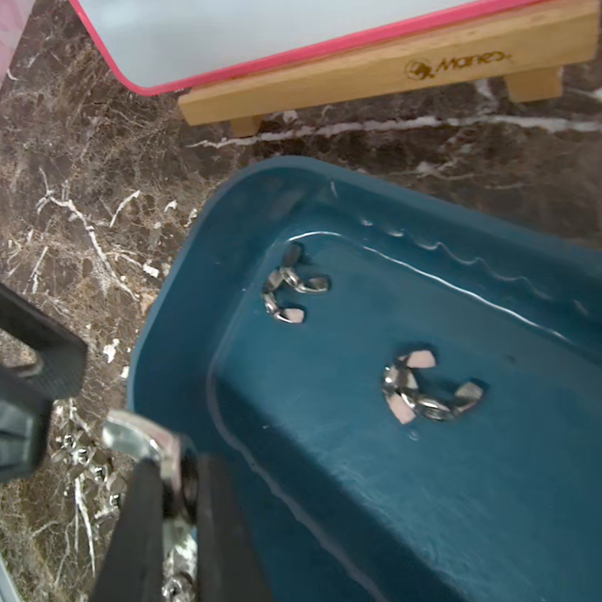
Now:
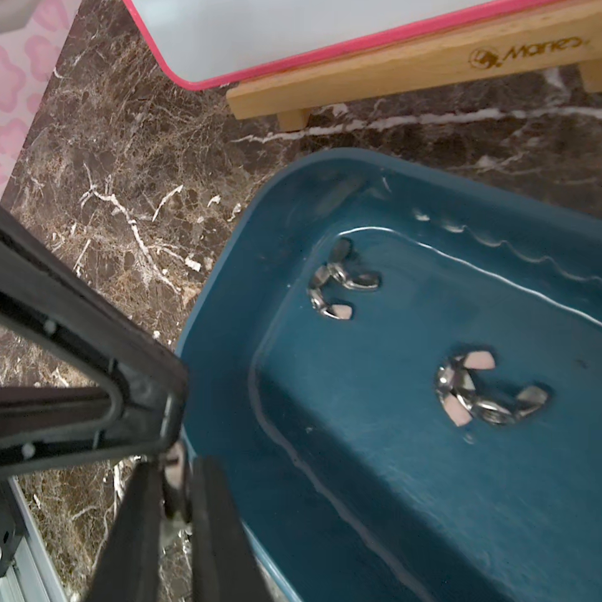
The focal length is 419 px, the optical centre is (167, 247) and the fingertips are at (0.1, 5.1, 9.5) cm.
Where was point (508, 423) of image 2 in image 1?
[448, 419]
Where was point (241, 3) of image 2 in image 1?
[191, 8]
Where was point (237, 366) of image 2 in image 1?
[195, 372]
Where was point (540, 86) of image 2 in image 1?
[472, 96]
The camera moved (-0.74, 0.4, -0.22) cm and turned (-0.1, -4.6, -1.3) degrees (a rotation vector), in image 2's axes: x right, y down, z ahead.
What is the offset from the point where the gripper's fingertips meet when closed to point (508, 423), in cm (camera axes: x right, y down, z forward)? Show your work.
Match in image 1: (448, 419)
Lens distortion: small
Corrected for the turn = (448, 419) rotated by (0.1, 4.6, 1.3) degrees = (495, 436)
Parallax in x = 495 − 508 = -13 px
Pixels from centre = 495 − 167 = 328 px
Depth = (focal length × move right − pixels from centre × move ahead) / parallax = (419 × (-0.74) − 328 × (-0.22)) / (-13) = (-310.06 − (-72.16)) / (-13) = -237.9 / (-13) = 18.3 cm
Right of the camera ≈ 15.0 cm
Down from the camera ≈ 7.2 cm
From the fingertips = (right, down, depth) − fingertips = (15.0, 7.2, 18.3) − (0.1, 5.1, 9.5) = (14.9, 2.1, 8.8) cm
Between the fingers? no
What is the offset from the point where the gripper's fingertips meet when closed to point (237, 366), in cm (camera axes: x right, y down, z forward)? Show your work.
Match in image 1: (195, 372)
Lens distortion: small
Corrected for the turn = (195, 372) rotated by (0.1, 4.6, 1.3) degrees = (226, 373)
Parallax in x = 226 − 237 = -11 px
Pixels from centre = 226 − 167 = 59 px
Depth = (focal length × move right − pixels from centre × move ahead) / parallax = (419 × (-0.74) − 59 × (-0.22)) / (-11) = (-310.06 − (-12.98)) / (-11) = -297.08 / (-11) = 27.0 cm
Right of the camera ≈ 4.6 cm
Down from the camera ≈ 7.2 cm
From the fingertips = (right, down, depth) − fingertips = (4.6, 7.2, 27.0) − (0.1, 5.1, 9.5) = (4.5, 2.1, 17.5) cm
Between the fingers? no
